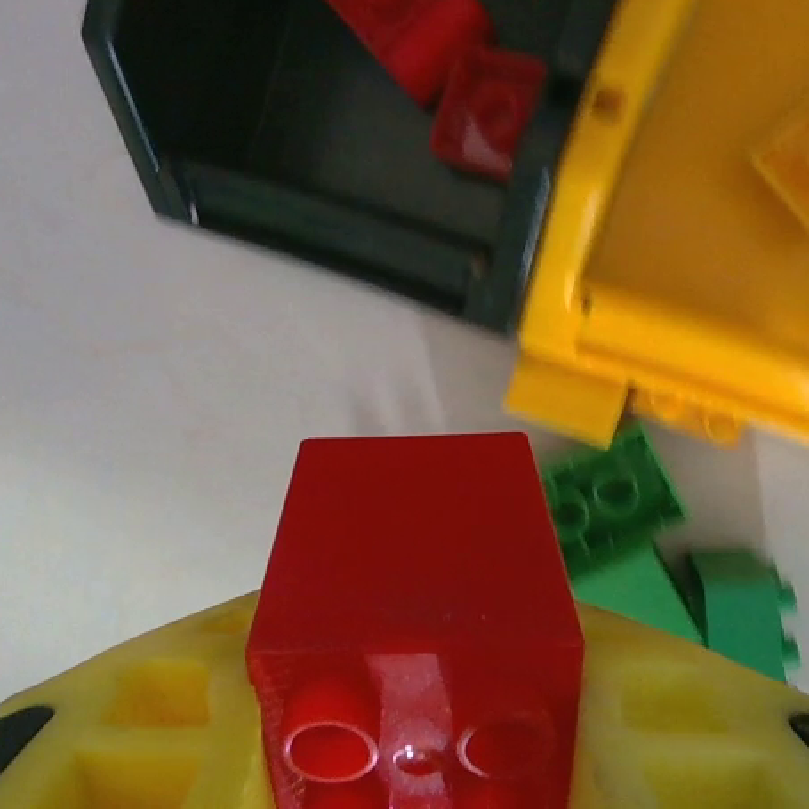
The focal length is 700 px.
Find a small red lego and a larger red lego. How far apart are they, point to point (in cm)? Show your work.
Small red lego: pixel (488, 107), depth ≈ 20.1 cm
Larger red lego: pixel (416, 640), depth ≈ 6.3 cm
Offset in the image plane ≈ 10.5 cm
Depth offset = 20.1 - 6.3 = 13.8 cm
Total distance = sqrt(offset in the image plane^2 + depth offset^2) = sqrt(10.5^2 + 13.8^2) = 17.3 cm
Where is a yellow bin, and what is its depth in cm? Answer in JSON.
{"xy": [760, 256], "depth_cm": 20.6}
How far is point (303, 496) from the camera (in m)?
0.08
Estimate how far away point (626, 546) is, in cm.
20.3
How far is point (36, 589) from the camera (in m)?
0.28
